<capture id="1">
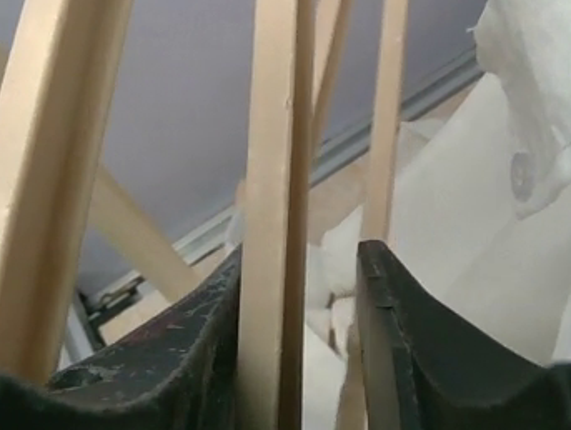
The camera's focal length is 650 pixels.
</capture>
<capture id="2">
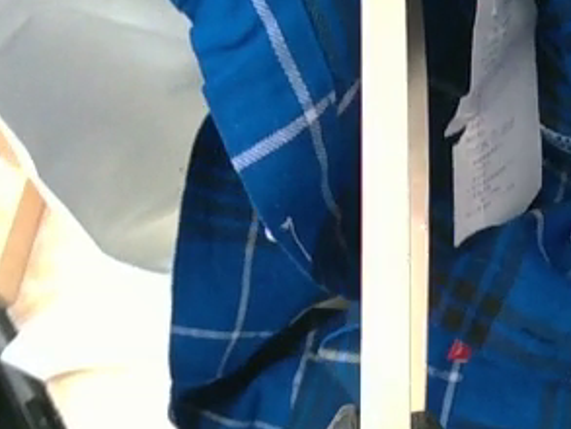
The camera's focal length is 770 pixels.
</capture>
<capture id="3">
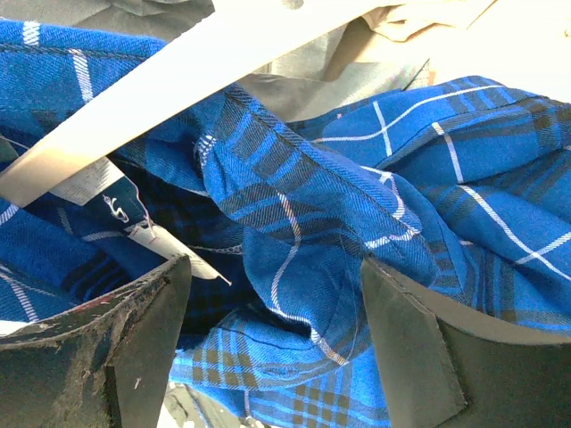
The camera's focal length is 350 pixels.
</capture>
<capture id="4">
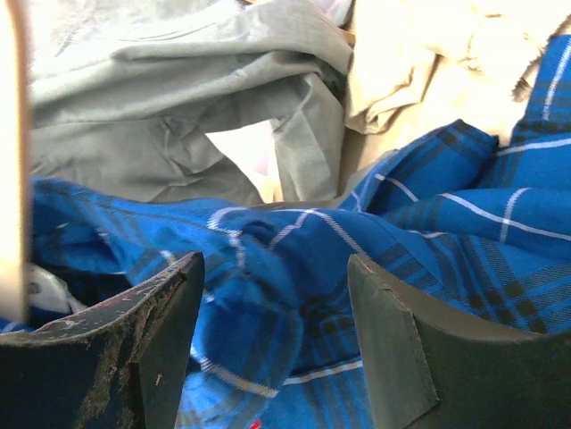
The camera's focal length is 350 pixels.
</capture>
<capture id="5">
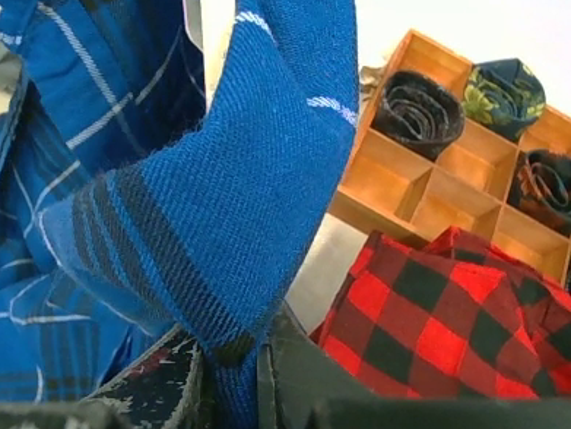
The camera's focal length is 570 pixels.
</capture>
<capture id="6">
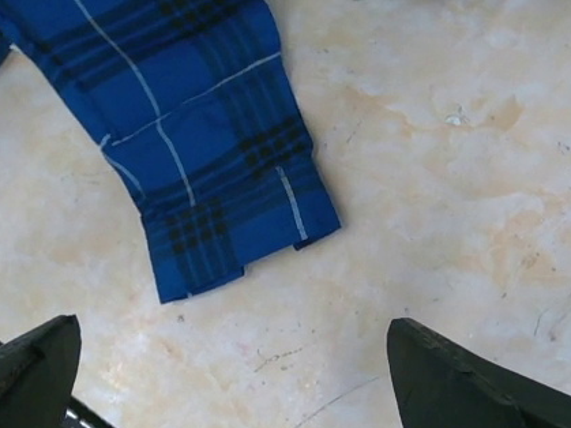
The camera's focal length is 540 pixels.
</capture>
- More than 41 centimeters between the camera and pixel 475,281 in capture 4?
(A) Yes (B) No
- (B) No
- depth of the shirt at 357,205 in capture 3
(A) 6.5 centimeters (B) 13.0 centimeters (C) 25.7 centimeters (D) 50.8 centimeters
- (B) 13.0 centimeters
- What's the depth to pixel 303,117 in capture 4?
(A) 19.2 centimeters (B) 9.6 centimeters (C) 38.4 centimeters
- (C) 38.4 centimeters
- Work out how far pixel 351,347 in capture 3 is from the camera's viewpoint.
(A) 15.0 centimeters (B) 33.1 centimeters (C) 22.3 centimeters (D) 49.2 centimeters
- (A) 15.0 centimeters
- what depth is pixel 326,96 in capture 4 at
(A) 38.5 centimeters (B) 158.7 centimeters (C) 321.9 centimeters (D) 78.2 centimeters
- (A) 38.5 centimeters
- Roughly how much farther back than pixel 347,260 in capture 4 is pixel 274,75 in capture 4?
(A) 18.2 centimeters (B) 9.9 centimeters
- (A) 18.2 centimeters
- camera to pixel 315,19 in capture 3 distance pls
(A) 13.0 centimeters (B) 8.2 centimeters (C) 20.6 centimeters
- (B) 8.2 centimeters
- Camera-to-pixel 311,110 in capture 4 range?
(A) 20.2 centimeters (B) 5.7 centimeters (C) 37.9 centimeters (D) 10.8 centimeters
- (C) 37.9 centimeters
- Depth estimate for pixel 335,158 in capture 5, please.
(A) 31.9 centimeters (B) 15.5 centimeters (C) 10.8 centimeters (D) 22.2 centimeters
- (C) 10.8 centimeters
